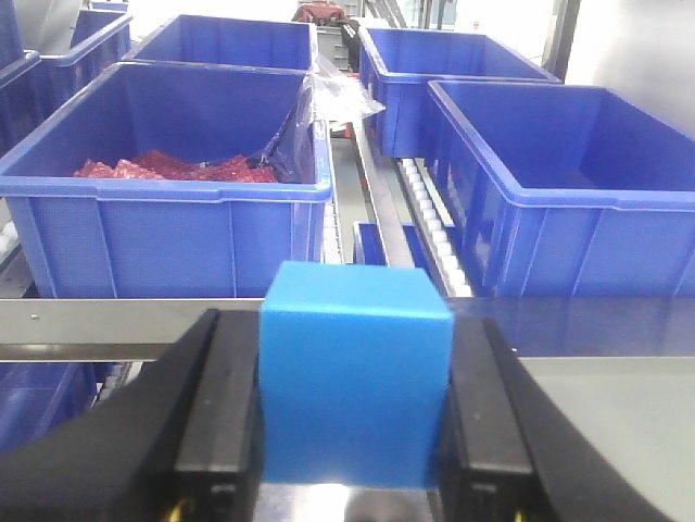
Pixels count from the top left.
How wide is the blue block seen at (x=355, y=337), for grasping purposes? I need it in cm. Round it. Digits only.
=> 3
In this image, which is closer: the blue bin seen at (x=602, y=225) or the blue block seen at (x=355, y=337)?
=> blue block
